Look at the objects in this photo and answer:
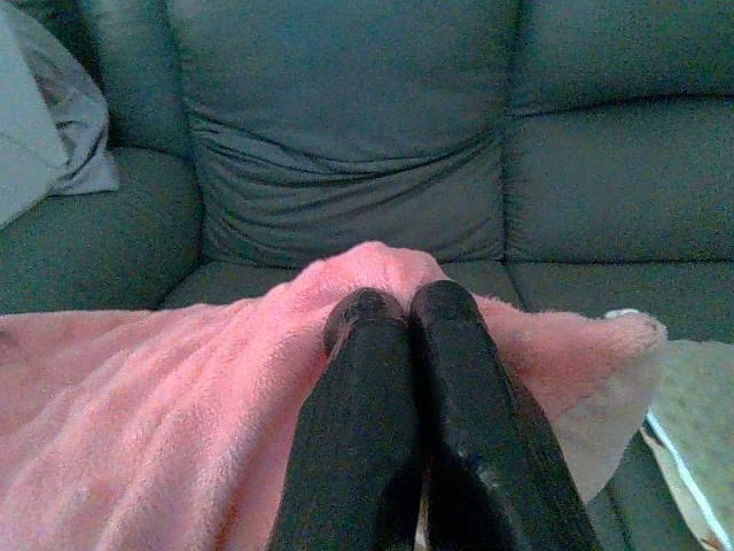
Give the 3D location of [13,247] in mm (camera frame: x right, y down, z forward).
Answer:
(-416, -27, 534)

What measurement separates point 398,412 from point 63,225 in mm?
657

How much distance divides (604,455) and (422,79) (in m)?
0.614

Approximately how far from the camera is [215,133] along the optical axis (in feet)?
2.292

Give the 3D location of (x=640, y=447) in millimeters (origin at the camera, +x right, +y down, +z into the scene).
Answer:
(257, 168, 436)

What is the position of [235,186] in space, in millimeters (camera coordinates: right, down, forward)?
(-204, -128, 705)

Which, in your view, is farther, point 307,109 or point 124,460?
point 307,109

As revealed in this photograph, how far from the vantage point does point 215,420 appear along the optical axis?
0.300 ft

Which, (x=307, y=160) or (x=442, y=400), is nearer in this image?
(x=442, y=400)

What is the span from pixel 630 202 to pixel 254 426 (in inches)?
28.77

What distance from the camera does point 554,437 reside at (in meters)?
0.065

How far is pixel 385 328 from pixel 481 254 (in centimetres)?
67.6

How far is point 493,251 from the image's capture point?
2.399 feet

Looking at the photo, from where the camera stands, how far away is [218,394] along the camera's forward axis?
0.097 m

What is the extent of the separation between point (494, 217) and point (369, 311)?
672 millimetres

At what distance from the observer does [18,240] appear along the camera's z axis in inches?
21.49

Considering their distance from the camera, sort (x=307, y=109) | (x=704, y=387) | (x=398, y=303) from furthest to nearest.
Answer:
(x=307, y=109) → (x=704, y=387) → (x=398, y=303)

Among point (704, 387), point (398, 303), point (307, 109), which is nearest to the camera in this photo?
point (398, 303)

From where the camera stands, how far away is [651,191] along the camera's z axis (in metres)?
0.674

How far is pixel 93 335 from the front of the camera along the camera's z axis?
0.535ft

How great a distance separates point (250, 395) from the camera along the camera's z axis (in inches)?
3.48

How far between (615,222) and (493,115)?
0.792 ft

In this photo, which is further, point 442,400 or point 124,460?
point 124,460
